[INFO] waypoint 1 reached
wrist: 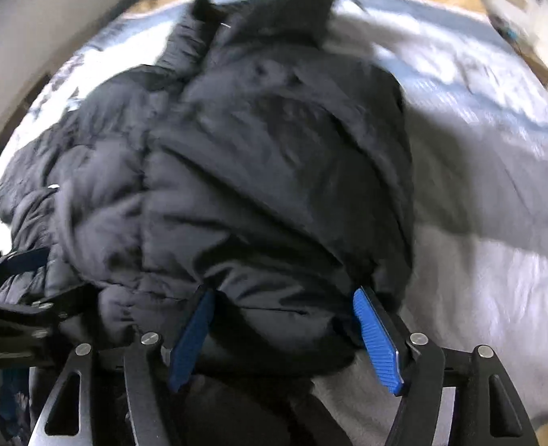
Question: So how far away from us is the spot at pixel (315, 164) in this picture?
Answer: ~0.111m

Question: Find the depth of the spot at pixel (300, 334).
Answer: ~0.099m

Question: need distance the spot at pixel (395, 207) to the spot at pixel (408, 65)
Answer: ~0.294m

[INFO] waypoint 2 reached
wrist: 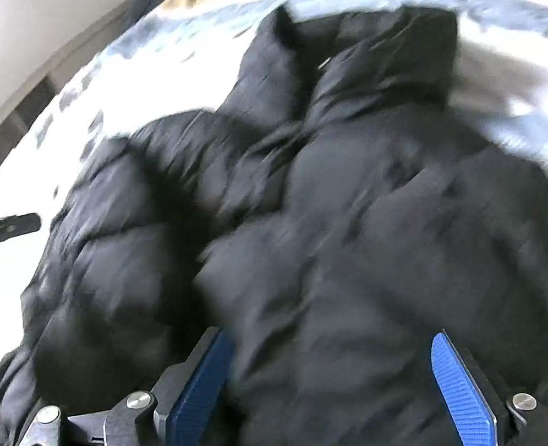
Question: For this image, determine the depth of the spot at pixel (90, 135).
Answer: ~0.607m

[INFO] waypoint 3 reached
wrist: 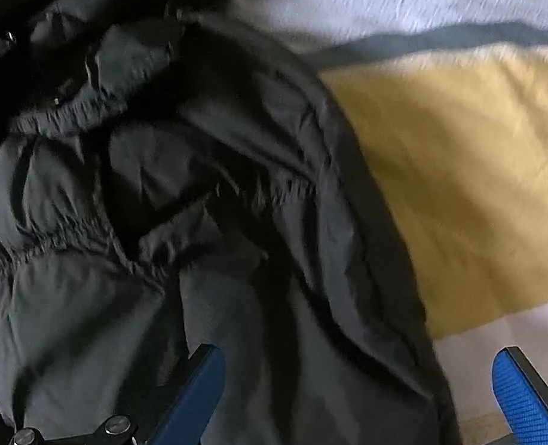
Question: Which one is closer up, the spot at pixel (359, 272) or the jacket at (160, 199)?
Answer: the spot at pixel (359, 272)

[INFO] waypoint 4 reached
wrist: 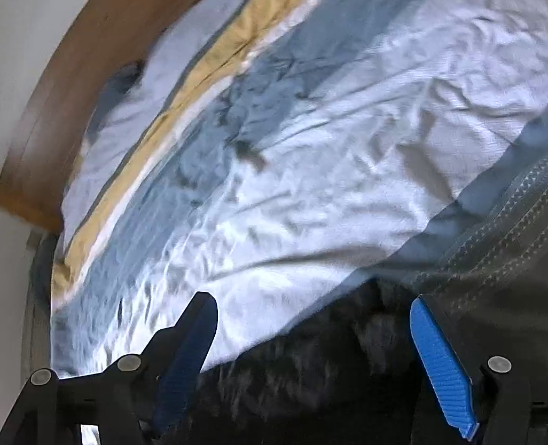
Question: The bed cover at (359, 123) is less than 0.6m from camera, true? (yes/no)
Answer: yes

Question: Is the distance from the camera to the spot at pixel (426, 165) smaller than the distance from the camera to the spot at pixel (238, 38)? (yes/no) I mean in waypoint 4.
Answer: yes

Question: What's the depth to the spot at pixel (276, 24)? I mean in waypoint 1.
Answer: ~0.244m

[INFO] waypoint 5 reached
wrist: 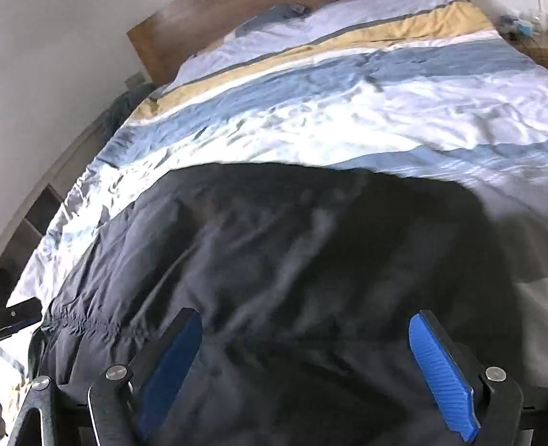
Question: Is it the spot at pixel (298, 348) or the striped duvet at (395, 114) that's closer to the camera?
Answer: the spot at pixel (298, 348)

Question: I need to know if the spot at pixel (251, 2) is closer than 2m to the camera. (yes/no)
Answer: yes

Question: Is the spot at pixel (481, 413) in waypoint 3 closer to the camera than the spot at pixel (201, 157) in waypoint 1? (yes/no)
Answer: no

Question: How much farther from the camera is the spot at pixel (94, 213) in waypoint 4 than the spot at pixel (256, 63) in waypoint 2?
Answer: 0.715m

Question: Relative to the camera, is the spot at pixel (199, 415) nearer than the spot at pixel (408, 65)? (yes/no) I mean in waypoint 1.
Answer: yes

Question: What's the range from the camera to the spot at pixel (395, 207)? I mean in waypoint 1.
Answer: ~0.117m

